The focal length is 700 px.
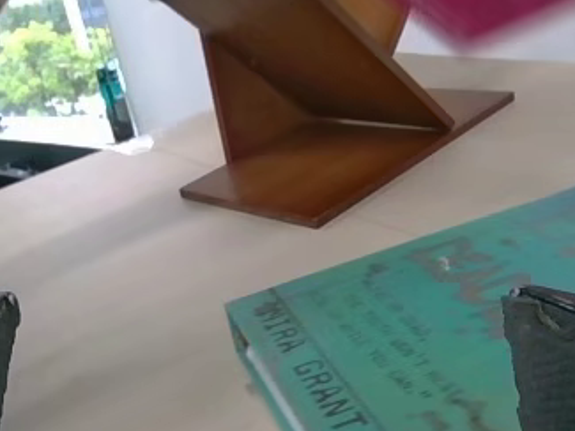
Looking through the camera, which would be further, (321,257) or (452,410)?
(321,257)

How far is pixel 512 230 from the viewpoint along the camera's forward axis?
40.0 cm

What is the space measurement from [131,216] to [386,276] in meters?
0.293

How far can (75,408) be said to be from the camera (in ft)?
1.170

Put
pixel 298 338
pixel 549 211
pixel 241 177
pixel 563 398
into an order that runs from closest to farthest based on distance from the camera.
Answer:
pixel 563 398 < pixel 298 338 < pixel 549 211 < pixel 241 177

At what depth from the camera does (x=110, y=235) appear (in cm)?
56.9

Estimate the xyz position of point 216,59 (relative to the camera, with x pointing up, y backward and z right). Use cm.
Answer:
(13.8, -62.2, -6.3)

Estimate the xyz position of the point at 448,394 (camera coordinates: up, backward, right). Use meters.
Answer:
(-0.071, -0.281, 0.062)

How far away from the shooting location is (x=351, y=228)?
494 millimetres

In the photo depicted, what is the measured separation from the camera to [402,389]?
28.9cm

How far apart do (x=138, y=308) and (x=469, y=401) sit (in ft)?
0.776

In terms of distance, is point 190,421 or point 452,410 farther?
point 190,421

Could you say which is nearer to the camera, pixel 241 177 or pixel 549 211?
pixel 549 211

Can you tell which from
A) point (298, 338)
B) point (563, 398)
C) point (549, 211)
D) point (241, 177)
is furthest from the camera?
point (241, 177)

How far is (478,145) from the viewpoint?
588mm

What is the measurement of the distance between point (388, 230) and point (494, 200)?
7.5 centimetres

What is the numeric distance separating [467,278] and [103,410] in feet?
0.651

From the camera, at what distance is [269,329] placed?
34.7 cm

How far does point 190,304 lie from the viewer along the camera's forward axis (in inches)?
17.27

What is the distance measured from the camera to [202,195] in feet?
1.937

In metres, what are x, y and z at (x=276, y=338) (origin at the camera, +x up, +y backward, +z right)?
(-0.060, -0.339, -0.005)

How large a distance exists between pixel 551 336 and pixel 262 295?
291 millimetres
